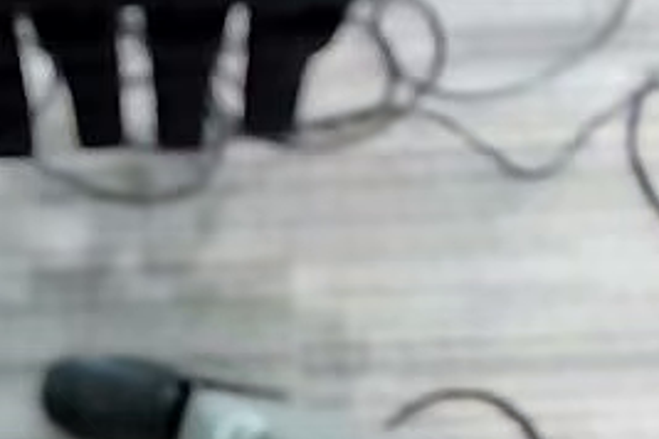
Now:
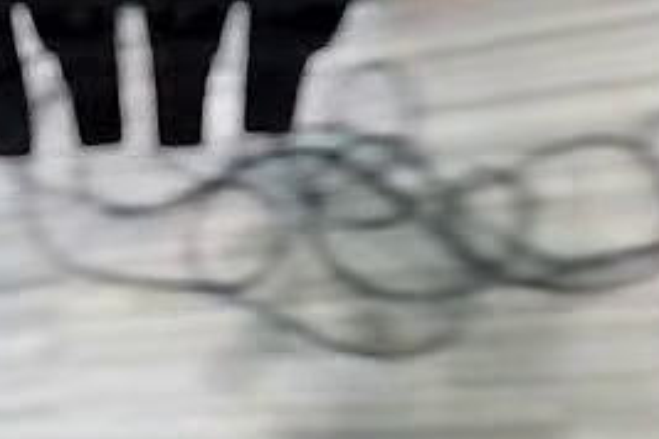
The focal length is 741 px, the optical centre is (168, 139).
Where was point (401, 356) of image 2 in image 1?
[153, 202]
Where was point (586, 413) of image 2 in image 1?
[304, 250]
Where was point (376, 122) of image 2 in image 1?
out of view
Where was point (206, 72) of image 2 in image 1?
on the gripper
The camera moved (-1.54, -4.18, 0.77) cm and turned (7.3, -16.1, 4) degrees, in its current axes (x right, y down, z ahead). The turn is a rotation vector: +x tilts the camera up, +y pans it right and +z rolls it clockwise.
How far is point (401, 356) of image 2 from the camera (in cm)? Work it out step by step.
Match in image 1: (153, 202)
Lens distortion: small
Without the rotation = (153, 202) rotated by (-7.3, 16.1, -4) degrees = (376, 297)
Disparity in y = 297 − 356 = -59 px
Pixels from centre = 297 − 139 = 158 px
Depth = (focal length × move down − pixels from centre × move ahead) / disparity = (741 × (-4.18) − 158 × 0.77) / (-59) = (-3097.38 − 121.66) / (-59) = -3219.04 / (-59) = 54.6 cm
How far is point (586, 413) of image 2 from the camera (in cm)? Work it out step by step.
Match in image 1: (304, 250)
Lens distortion: small
Without the rotation = (304, 250) rotated by (-7.3, 16.1, -4) degrees = (558, 347)
Disparity in y = 347 − 413 = -66 px
Pixels from centre = 347 − 139 = 208 px
Depth = (focal length × move down − pixels from centre × move ahead) / disparity = (741 × (-4.18) − 208 × 0.77) / (-66) = (-3097.38 − 160.16) / (-66) = -3257.54 / (-66) = 49.4 cm
